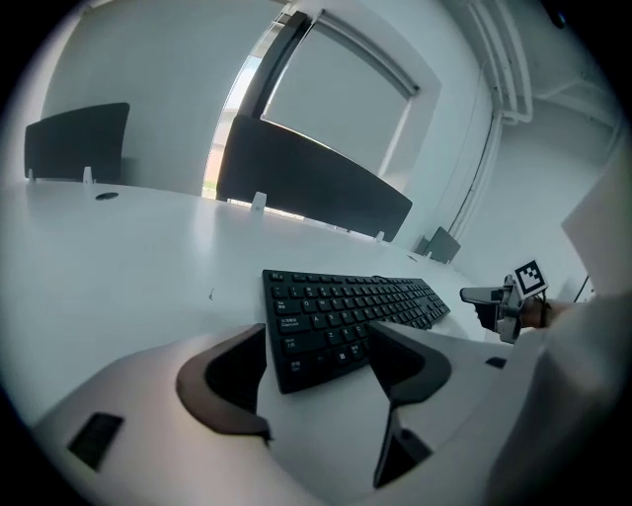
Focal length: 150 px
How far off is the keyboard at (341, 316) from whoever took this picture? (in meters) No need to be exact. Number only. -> 0.15
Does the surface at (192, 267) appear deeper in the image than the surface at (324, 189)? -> No
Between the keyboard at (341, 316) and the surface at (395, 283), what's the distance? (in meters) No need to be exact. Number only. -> 0.18
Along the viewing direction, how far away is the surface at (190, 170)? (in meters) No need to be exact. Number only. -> 0.41
